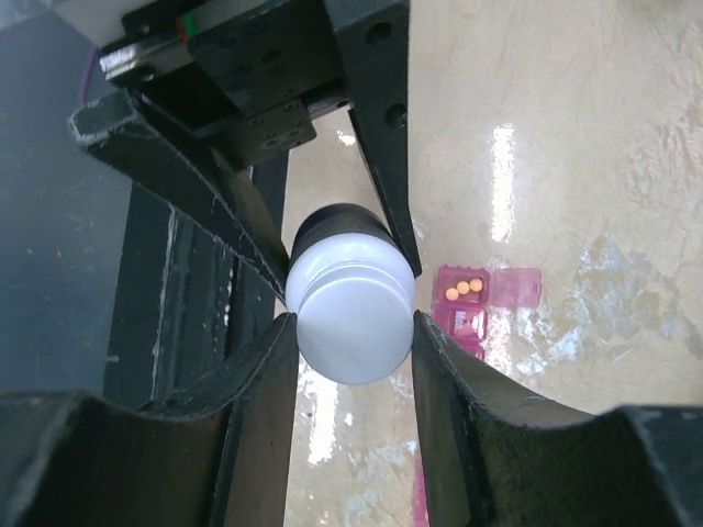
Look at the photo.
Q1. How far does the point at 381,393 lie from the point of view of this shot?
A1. approx. 349 mm

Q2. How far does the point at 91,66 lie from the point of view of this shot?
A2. approx. 434 mm

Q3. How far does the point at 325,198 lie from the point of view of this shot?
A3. approx. 379 mm

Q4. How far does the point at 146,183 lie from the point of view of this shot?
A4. approx. 140 mm

